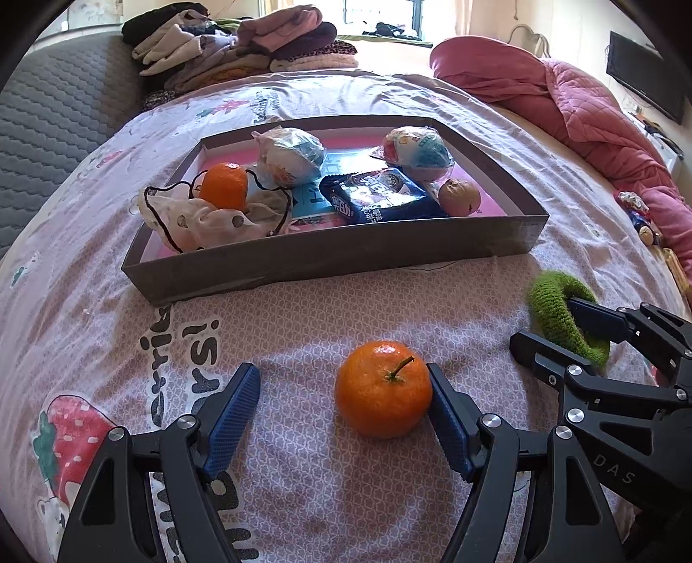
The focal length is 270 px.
please estimate depth for the printed bedsheet at <302, 312>
Options: 9 centimeters | 14 centimeters

14 centimeters

Estimate the true distance between the loose tangerine at <382, 396> and pixel <296, 320>.
Options: 7 centimeters | 30 centimeters | 14 centimeters

7 centimeters

Tell me if pixel <190, 239> is beyond 6 centimeters from the camera.
Options: No | Yes

Yes

what is distance of pixel <296, 320> to the camera
Options: 14 centimeters | 37 centimeters | 8 centimeters | 23 centimeters

14 centimeters

What is the Euclidean distance between the grey tray at <328, 255> and the printed bedsheet at <302, 312>?
Options: 3 centimeters | 2 centimeters | 7 centimeters | 15 centimeters

3 centimeters

